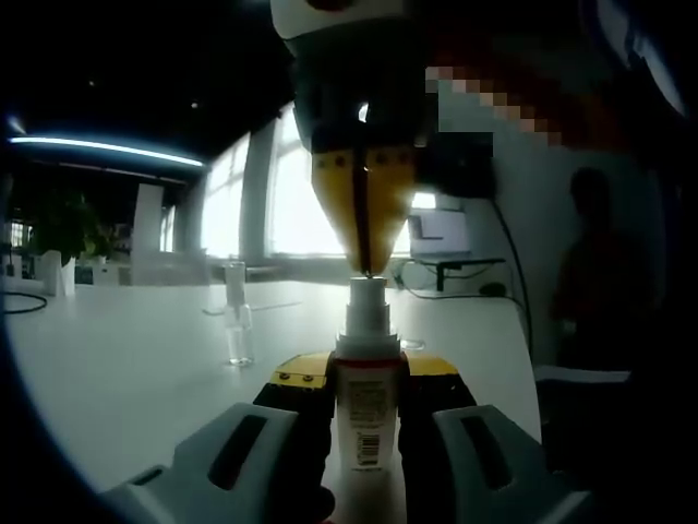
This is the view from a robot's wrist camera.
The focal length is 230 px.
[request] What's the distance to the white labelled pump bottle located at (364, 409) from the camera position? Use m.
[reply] 0.091 m.
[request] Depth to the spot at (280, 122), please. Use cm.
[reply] 237.9 cm.
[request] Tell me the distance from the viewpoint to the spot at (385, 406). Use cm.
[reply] 9.1 cm.
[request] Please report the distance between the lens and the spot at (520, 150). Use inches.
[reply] 37.5 in.
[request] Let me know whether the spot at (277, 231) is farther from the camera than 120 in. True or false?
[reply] False.
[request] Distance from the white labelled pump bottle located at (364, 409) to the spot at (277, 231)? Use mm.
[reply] 2326 mm.
